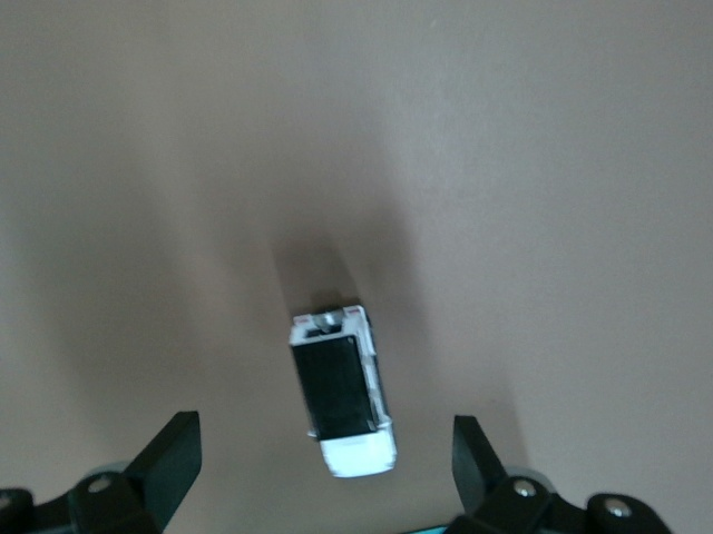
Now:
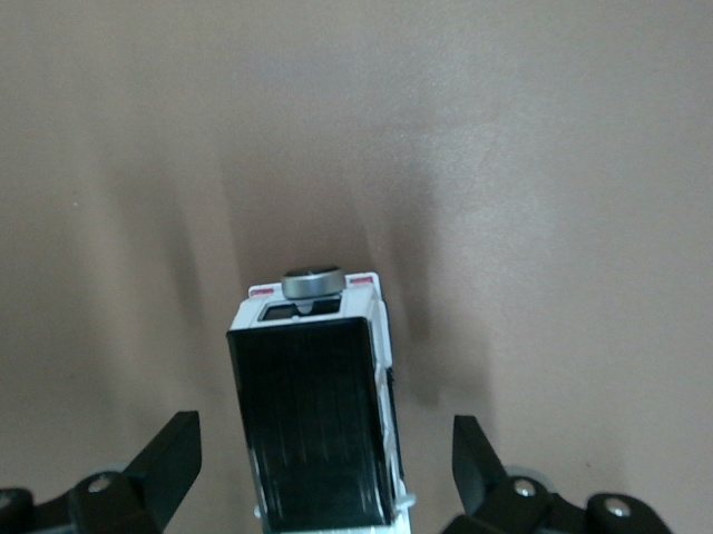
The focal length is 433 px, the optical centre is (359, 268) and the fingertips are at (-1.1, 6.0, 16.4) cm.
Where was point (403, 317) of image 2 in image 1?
[379, 307]
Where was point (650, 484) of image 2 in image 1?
[530, 407]
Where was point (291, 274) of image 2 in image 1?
[316, 309]
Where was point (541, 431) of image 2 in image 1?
[465, 378]
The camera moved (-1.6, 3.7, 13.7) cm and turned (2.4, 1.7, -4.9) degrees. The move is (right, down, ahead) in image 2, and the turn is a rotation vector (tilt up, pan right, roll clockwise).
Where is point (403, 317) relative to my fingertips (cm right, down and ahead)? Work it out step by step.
Match in image 1: (379, 307)
Lens distortion: small
Corrected for the turn = (379, 307) rotated by (-2.4, -1.7, 4.9) degrees = (362, 326)
Disparity in x = 362 - 403 = -41 px
Pixels from centre = 362 - 359 = 3 px
Depth = (focal length × move right - pixels from centre × move ahead) / disparity = (433 × (-1.6) - 3 × 13.7) / (-41) = (-692.8 - 41.1) / (-41) = -733.9 / (-41) = 17.9 cm
Right of the camera = (x - centre x) × depth / focal length = (403 - 359) × 17.9 / 433 = 1.8 cm
Down from the camera = (y - centre y) × depth / focal length = (317 - 268) × 17.9 / 433 = 2.0 cm
From the fingertips = (right, down, depth) - fingertips = (1.8, 2.0, 17.9) - (-1.1, 6.0, 16.4) = (2.9, -4.0, 1.5) cm
Between the fingers? no
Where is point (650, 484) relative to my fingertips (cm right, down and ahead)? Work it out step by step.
Match in image 1: (530, 407)
Lens distortion: small
Corrected for the turn = (530, 407) rotated by (-2.4, -1.7, 4.9) degrees = (505, 439)
Disparity in x = 505 - 650 = -145 px
Pixels from centre = 505 - 359 = 146 px
Depth = (focal length × move right - pixels from centre × move ahead) / disparity = (433 × (-1.6) - 146 × 13.7) / (-145) = (-692.8 - 2000.2) / (-145) = -2693 / (-145) = 18.6 cm
Right of the camera ≈ 12.7 cm
Down from the camera ≈ 9.4 cm
From the fingertips = (right, down, depth) - fingertips = (12.7, 9.4, 18.6) - (-1.1, 6.0, 16.4) = (13.8, 3.4, 2.2) cm
Between the fingers? no
